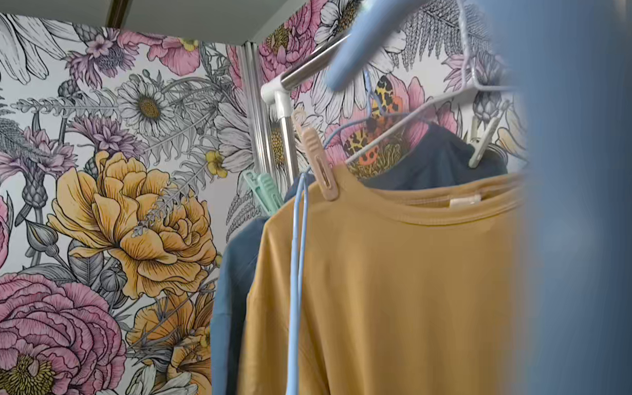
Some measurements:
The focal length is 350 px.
Prompt: Where along the depth axis is the tan t-shirt near [391, 296], counting from the camera? (in mm) Digits only.
Response: 283

Prompt: Quick sanity check: the spot at pixel [454, 349] more than 200 millimetres out from the camera? Write 1 for yes and 0 for no.
Response: 1

Prompt: Measure how far the tan t-shirt near [391, 296] and the spot at pixel [446, 369] are from each other. (in mm) Digits only.
Response: 74

Prompt: Check which of the spot at pixel [283, 229] and the spot at pixel [367, 46] is farther from the camera.
Response: spot at pixel [283, 229]

Prompt: How far back from the lens is the spot at pixel [258, 146]? (in mm) Digits only.
Response: 944

Prompt: which one closer to camera, the spot at pixel [446, 369] or the spot at pixel [201, 162]?
Response: spot at pixel [446, 369]

